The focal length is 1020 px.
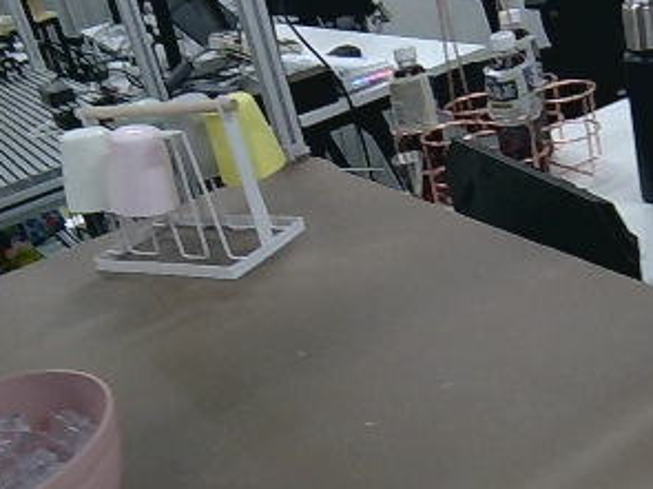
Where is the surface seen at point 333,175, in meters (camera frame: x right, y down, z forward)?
(0.009, -0.088, 1.343)

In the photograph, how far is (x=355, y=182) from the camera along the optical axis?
1293mm

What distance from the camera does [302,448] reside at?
75.5 cm

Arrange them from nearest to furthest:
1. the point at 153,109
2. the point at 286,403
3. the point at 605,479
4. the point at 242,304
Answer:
the point at 605,479 → the point at 286,403 → the point at 242,304 → the point at 153,109

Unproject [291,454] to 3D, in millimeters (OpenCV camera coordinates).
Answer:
(-26, 156, 750)

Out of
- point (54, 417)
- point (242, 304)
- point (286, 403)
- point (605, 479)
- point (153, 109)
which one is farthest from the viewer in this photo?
point (153, 109)

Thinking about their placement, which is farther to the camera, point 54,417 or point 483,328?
point 483,328

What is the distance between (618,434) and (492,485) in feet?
0.304

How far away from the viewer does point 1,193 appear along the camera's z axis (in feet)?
6.147

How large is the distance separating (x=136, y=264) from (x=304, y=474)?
54.3cm

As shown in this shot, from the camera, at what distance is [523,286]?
0.903 metres

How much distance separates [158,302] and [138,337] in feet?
0.264

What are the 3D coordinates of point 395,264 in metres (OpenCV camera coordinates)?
(0.069, 0.020, 1.028)

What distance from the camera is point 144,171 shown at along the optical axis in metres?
1.110

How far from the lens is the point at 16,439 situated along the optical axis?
752 mm

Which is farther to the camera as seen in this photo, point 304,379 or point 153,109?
point 153,109

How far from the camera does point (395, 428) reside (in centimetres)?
74.4

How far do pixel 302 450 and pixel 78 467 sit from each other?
0.601 ft

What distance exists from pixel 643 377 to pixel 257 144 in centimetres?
55.7

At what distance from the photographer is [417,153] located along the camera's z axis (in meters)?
1.307

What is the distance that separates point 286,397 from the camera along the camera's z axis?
2.735 ft

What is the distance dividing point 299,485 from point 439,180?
27.00 inches

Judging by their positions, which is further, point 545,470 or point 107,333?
point 107,333
